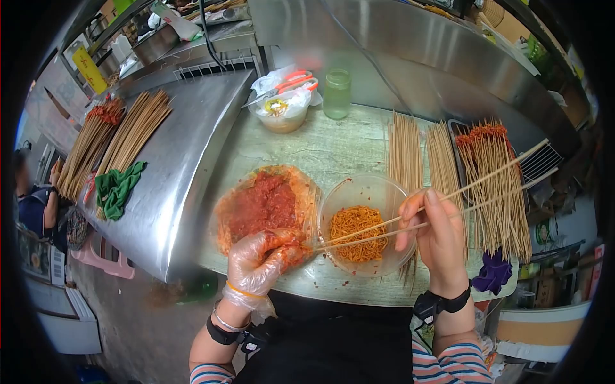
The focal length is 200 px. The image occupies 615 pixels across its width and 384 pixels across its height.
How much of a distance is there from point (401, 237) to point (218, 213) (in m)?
0.34

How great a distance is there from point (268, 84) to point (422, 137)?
1.519 feet

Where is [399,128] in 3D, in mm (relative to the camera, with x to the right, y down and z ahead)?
(254, -189, 500)

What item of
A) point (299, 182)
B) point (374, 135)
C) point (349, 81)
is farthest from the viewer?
point (374, 135)

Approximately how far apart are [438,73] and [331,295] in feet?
2.23

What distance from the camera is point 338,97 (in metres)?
0.47

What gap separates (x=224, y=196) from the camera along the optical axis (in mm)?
378

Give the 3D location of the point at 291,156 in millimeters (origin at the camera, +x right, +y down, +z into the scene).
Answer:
(-50, -97, 490)

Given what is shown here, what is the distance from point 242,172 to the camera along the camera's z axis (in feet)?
1.57

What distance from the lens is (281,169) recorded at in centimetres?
40.0

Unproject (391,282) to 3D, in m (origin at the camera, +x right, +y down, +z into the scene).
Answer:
(0.173, 0.190, 0.369)

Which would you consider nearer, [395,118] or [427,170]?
[427,170]

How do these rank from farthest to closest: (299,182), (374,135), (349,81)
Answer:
(374,135)
(349,81)
(299,182)

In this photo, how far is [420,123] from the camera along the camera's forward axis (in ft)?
1.74

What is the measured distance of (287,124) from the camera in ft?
1.57

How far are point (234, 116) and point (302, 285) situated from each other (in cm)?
44.4

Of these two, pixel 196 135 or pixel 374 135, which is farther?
pixel 374 135

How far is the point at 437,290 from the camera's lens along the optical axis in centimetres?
21.9

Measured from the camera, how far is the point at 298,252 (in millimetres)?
244

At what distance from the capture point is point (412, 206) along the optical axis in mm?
191

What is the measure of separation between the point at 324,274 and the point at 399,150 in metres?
0.36

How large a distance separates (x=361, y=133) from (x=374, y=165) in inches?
4.10

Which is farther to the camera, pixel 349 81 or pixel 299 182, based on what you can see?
pixel 349 81
